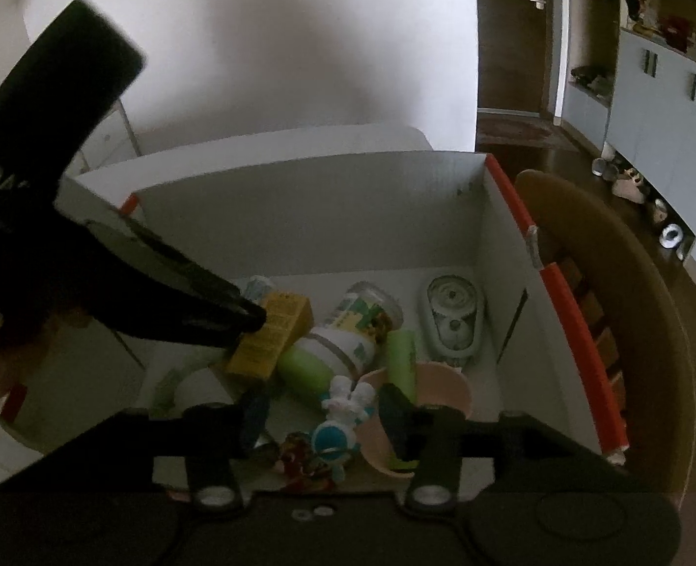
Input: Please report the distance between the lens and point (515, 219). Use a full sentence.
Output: From the look of it, point (515, 219) is 18.8 cm from the camera.
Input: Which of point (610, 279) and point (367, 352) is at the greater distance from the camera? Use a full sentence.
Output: Of point (610, 279) and point (367, 352), the one farther from the camera is point (610, 279).
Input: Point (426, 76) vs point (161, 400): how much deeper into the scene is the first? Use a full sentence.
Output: With point (161, 400) set to zero depth, point (426, 76) sits at 80.0 cm.
